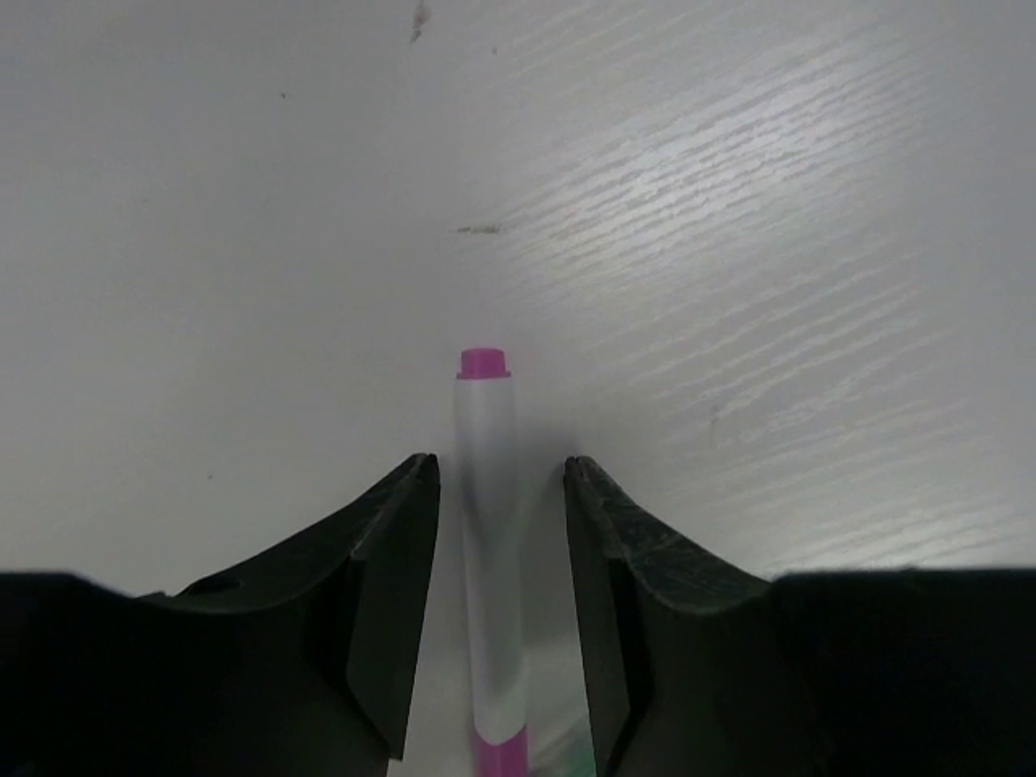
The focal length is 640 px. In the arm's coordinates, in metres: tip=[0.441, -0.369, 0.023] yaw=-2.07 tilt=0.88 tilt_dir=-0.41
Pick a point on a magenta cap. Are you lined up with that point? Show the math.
Magenta cap: pixel (479, 363)
Spot straight below the gripper: (497, 466)
Error right in the image ≈ -0.004 m
Error up in the image ≈ 0.024 m
Image right, in the arm's axes = (cos(yaw), sin(yaw)) = (cos(-2.07), sin(-2.07)) = (-0.479, -0.878)
Image up, in the arm's axes = (-sin(yaw), cos(yaw)) = (0.878, -0.479)
Move = error right · image right + error up · image up = -0.004 · (-0.479, -0.878) + 0.024 · (0.878, -0.479) = (0.023, -0.008) m
Target = tip + move = (0.441, -0.369) + (0.023, -0.008) = (0.464, -0.377) m
Distance to move = √(0.023² + (-0.008)²) = 0.024 m
Lined up (within 0.02 m)? 0.024 ≥ 0.02, so no
